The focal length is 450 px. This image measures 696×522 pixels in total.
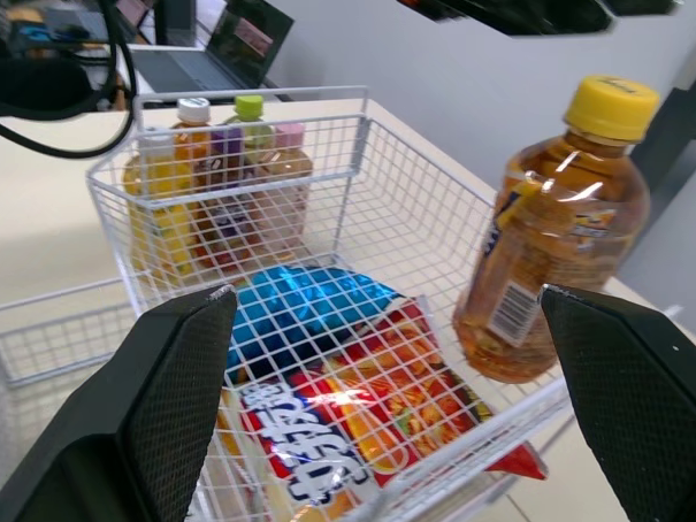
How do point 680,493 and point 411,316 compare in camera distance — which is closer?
point 680,493

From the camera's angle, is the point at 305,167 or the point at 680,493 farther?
the point at 305,167

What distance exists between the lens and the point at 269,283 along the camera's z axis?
0.337 metres

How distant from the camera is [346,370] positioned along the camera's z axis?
31.1 cm

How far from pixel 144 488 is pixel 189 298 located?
34 millimetres

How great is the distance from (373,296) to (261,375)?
0.106 meters

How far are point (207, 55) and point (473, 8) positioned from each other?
1.214 metres

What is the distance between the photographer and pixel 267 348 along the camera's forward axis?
12.35 inches

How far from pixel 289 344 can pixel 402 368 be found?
81mm

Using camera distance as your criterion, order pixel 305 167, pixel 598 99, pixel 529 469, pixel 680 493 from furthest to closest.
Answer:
pixel 305 167, pixel 529 469, pixel 598 99, pixel 680 493

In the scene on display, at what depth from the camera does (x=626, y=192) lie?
0.187 m

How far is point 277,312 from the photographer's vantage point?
1.071 ft

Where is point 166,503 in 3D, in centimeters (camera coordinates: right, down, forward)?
(-2.7, 3.5, 6.6)

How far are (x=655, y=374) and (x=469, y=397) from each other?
25.4cm

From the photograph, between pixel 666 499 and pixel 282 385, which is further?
pixel 282 385

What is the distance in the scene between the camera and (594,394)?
0.265 feet

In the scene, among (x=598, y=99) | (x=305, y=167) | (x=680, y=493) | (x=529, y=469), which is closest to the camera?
(x=680, y=493)

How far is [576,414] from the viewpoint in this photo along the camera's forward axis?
0.088 m

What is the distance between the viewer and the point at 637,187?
0.624 feet

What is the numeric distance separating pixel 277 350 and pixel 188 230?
0.139 metres

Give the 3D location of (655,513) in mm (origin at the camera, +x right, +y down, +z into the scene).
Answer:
(45, 37, 65)

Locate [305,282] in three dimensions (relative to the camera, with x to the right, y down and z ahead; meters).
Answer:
(-0.034, 0.016, 0.349)

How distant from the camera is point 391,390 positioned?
0.304 metres
